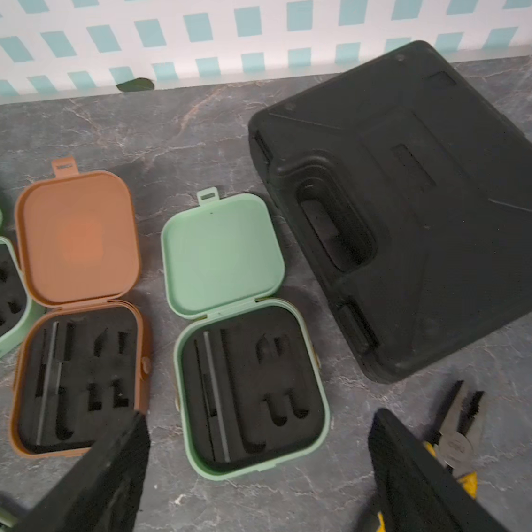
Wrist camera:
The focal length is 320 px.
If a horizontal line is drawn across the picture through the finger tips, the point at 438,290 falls above it.
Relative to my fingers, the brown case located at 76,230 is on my left.
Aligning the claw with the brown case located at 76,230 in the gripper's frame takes 0.168 m left and 0.021 m down.
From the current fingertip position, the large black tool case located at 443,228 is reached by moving 0.128 m right, 0.005 m up and 0.147 m forward.
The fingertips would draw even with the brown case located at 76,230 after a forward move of 0.204 m.
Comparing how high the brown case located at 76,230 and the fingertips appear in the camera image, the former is higher.
